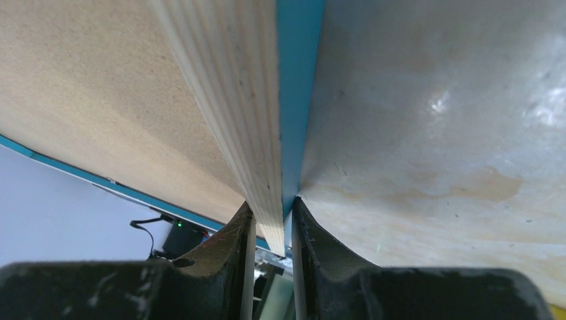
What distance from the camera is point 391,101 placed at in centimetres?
6.0

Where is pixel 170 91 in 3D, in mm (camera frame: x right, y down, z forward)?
(-35, -22, 89)

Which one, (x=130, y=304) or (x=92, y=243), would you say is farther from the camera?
(x=92, y=243)

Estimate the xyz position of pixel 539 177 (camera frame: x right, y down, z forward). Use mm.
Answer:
(58, 3, 65)

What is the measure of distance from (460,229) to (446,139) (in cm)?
6.5

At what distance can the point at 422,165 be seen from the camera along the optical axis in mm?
79

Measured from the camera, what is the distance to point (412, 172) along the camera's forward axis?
0.084 m

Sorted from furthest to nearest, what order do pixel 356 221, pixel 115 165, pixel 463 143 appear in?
pixel 115 165
pixel 356 221
pixel 463 143

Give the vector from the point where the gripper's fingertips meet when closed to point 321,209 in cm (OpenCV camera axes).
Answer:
(2.4, 0.5, 0.7)

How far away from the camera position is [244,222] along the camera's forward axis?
0.104 metres

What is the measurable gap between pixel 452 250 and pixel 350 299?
0.134 metres

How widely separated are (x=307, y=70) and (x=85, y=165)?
1.126ft

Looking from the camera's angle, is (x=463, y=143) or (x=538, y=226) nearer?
(x=463, y=143)

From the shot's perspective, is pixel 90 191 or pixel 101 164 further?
pixel 90 191

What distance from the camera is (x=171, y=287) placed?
1.28 inches

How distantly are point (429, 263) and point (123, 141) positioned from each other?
8.00 inches

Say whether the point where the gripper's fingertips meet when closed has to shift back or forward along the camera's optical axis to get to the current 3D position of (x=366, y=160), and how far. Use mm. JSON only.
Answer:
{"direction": "back", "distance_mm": 61}

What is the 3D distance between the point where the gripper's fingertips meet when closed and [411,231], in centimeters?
6.7

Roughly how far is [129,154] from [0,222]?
57.7 centimetres

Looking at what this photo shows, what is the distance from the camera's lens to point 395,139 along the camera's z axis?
7.2cm

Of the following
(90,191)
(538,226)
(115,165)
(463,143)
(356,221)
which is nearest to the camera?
(463,143)

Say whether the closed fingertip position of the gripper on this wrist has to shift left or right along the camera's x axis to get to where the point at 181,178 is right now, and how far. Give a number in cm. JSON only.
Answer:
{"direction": "left", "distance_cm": 7.1}

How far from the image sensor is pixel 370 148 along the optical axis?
0.080 metres

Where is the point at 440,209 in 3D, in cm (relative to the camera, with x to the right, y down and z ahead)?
(5.6, 1.7, 10.2)

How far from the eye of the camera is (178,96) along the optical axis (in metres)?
0.091

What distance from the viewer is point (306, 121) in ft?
0.254

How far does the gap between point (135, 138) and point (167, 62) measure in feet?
0.311
